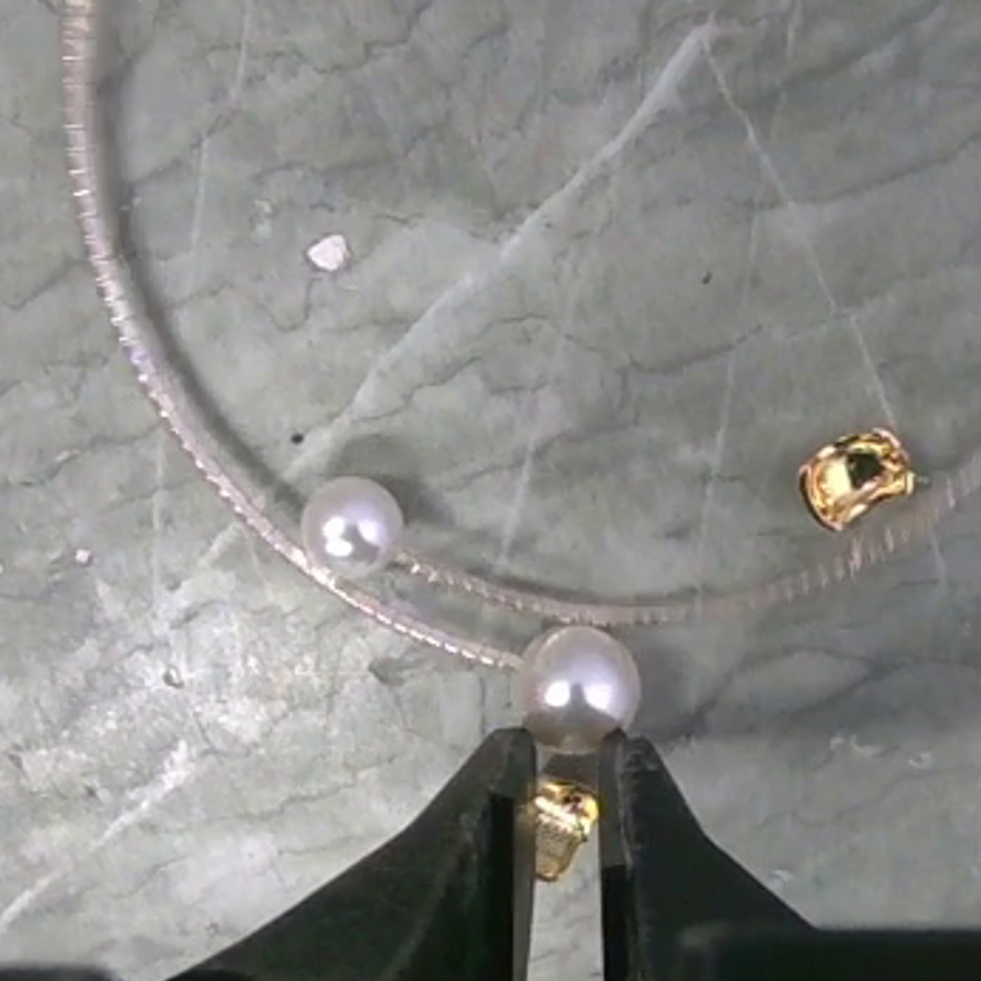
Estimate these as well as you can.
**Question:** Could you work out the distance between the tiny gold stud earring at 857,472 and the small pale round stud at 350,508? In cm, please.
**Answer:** 6

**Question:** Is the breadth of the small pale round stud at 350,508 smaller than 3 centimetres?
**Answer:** yes

